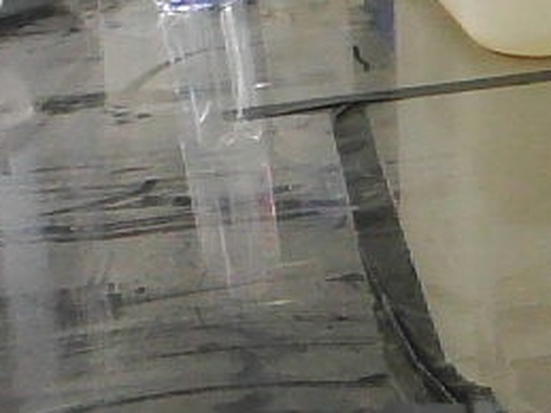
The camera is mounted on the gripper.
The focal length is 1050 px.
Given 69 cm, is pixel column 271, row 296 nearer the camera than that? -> yes
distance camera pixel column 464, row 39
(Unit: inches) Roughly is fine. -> Close to 23 in.
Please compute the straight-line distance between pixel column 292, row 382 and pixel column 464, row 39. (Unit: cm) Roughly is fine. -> Roughly 34 cm.
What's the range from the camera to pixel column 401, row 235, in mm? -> Looks like 361 mm.
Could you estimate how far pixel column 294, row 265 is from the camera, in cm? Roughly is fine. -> Depth: 35 cm.
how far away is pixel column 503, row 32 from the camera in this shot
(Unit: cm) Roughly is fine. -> Roughly 52 cm.
